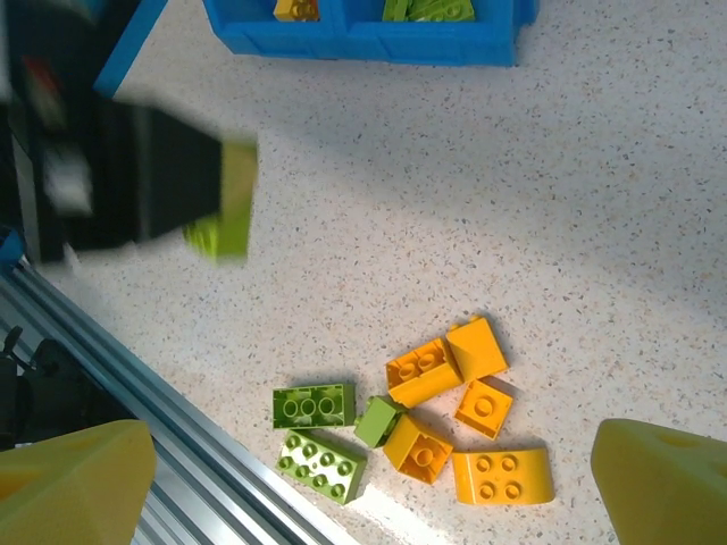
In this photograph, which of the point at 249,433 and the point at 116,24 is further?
the point at 116,24

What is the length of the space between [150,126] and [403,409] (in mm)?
249

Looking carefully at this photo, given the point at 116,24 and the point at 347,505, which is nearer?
the point at 347,505

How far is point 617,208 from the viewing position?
315mm

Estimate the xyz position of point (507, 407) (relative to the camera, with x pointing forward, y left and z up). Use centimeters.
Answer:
(29.8, -9.5, -8.7)

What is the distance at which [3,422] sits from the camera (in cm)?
36.0

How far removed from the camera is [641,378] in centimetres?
28.3

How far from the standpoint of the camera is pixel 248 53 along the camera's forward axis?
47.5 centimetres

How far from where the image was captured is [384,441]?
1.044ft

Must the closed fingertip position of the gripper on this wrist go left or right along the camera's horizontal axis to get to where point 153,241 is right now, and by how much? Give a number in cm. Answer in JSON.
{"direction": "left", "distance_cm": 8.3}

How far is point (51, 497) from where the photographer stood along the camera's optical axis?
0.215ft

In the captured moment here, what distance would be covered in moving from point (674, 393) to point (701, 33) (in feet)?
0.856

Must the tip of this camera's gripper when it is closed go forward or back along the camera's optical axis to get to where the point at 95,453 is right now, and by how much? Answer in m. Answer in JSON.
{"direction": "back", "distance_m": 0.017}

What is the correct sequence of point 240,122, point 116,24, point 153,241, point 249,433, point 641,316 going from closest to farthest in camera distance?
point 153,241 < point 641,316 < point 249,433 < point 240,122 < point 116,24

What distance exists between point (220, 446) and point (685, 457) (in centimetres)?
39.1

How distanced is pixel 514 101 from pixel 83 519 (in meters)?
0.387

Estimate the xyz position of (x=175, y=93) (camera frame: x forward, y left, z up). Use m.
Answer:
(0.545, 0.234, 0.227)

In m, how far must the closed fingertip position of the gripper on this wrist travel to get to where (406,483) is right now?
0.259

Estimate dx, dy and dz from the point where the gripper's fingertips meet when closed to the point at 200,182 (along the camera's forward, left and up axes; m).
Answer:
(0.085, 0.068, 0.073)

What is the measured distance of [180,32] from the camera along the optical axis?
57.4cm

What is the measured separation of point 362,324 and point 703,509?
0.309 m

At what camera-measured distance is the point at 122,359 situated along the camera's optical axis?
46.8 centimetres

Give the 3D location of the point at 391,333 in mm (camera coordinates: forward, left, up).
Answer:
(357, -21, -45)

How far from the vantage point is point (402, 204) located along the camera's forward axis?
15.05 inches

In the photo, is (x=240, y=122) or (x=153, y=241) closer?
(x=153, y=241)

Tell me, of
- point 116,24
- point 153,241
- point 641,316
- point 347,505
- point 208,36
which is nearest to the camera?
point 153,241

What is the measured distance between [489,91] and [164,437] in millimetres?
433
